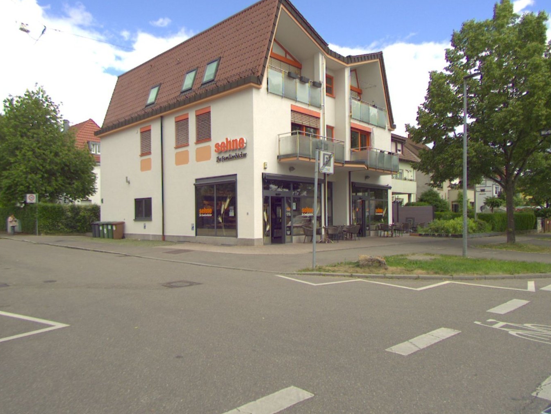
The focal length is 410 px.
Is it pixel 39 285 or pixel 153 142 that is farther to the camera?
pixel 153 142

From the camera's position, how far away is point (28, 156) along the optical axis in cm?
2722

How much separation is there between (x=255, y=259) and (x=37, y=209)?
71.5 ft

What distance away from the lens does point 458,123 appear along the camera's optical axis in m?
21.8

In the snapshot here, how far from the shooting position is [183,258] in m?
13.7

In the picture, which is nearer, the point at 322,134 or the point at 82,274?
the point at 82,274

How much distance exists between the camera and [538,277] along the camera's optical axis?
10551mm

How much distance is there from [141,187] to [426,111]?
1593 centimetres

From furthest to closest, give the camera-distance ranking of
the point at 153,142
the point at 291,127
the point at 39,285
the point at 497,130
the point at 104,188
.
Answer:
the point at 104,188
the point at 153,142
the point at 497,130
the point at 291,127
the point at 39,285

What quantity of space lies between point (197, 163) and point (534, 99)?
573 inches

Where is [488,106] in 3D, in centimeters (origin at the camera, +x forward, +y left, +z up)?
(1847, -891, 409)

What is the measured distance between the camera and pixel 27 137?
96.8 ft

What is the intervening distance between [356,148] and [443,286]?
16242 mm

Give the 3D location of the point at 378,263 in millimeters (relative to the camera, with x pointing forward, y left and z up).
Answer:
(10877, -2606, -1396)

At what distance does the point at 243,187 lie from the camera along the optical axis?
17.9 metres

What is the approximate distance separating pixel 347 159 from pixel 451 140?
17.5 feet

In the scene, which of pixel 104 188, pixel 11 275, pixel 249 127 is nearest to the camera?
pixel 11 275

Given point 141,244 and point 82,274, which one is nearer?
point 82,274

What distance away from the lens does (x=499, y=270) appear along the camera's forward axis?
422 inches

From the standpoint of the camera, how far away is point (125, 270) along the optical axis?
10803mm

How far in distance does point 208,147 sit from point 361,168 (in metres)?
8.90

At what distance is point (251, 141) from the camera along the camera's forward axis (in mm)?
17581

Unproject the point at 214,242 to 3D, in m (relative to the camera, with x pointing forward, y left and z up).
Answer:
(19.07, 2.90, -1.60)
